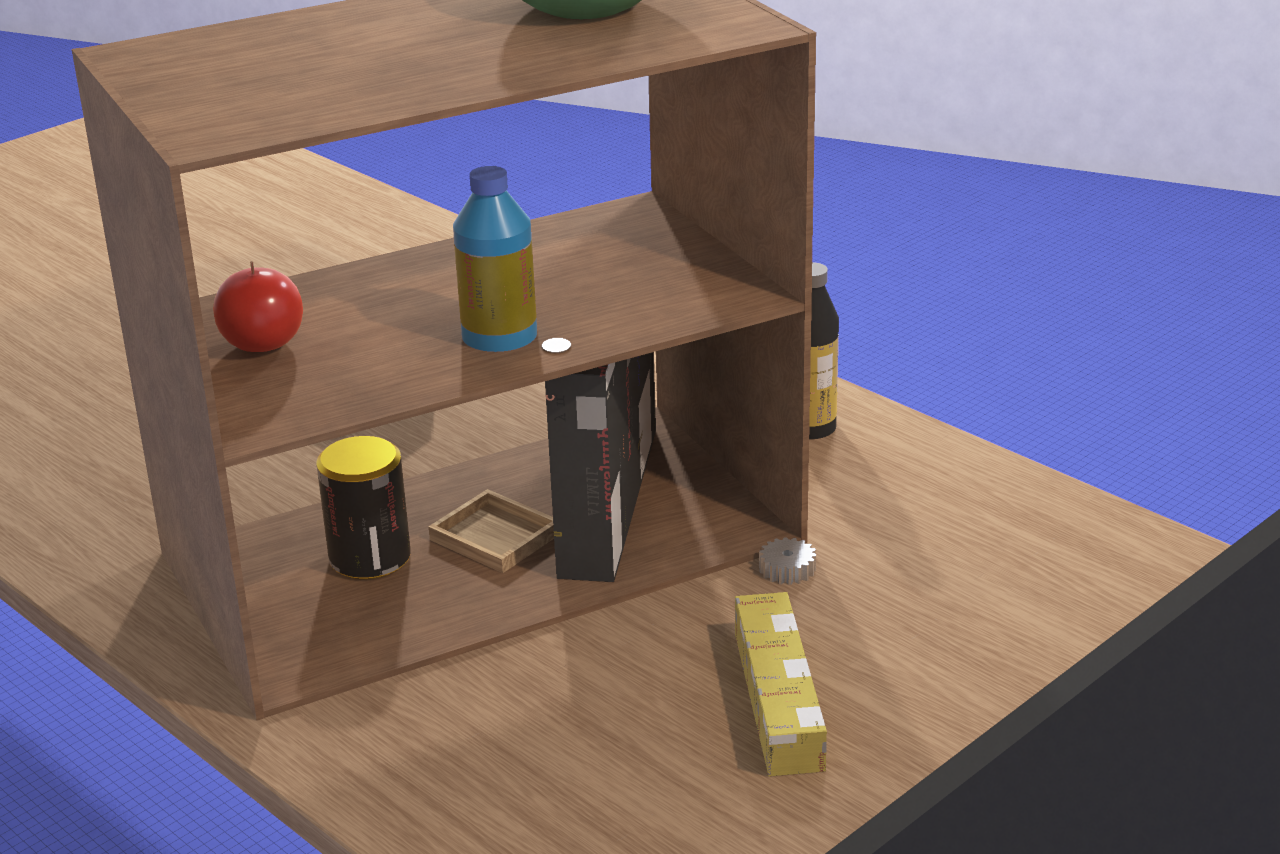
Say the depth of the coin at pixel <556, 345>. Use feet. 5.4 feet
which one closer to camera, pixel <883, 106> or the can at pixel <364, 507>? The can at pixel <364, 507>
Estimate depth: pixel <1022, 305>. Use feet. 13.5 feet
How far from the camera would you say the tray at pixel <493, 530> is in feet? 6.0 feet
Is it pixel <268, 160> or the box at pixel <780, 685> that's closer to the camera? The box at pixel <780, 685>
Which would the camera see as farther away: pixel <610, 471> or pixel <1083, 249>? Pixel <1083, 249>
